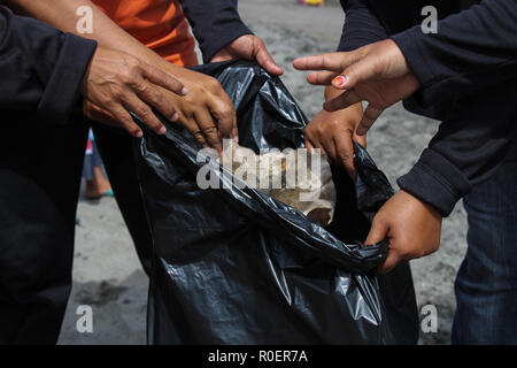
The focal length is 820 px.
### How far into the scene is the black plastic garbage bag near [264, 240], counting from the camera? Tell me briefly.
Looks like 114.7 centimeters.

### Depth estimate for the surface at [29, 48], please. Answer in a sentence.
The surface at [29, 48] sits about 109.4 centimeters away.

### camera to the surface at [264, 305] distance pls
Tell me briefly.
About 114.8 centimeters.

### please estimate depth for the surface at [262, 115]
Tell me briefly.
139.7 centimeters, roughly.

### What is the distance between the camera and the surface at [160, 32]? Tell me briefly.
Maybe 137.7 centimeters.

